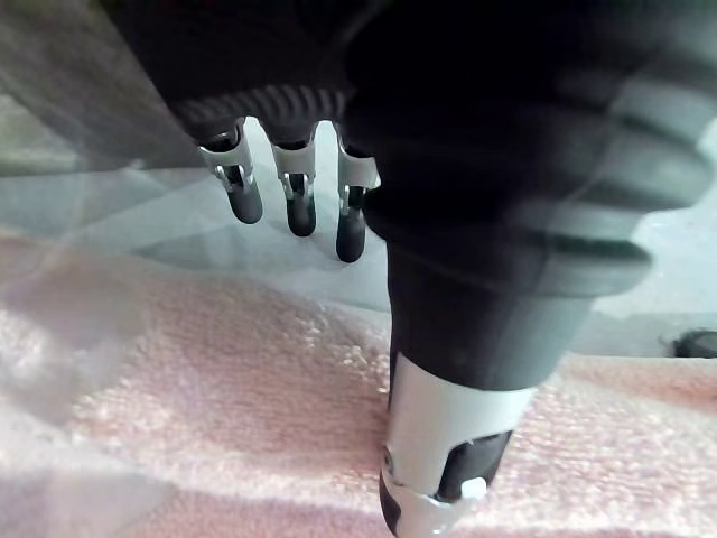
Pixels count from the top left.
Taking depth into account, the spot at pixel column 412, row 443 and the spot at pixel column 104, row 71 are 0.15 m apart.
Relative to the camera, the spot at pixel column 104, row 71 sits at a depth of 0.12 m.
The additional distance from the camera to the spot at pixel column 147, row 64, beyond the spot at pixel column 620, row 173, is 0.03 m.
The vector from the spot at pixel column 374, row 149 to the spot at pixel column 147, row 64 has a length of 0.06 m.
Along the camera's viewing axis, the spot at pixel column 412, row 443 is 0.07 m out.
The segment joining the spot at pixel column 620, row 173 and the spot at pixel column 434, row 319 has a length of 0.03 m.
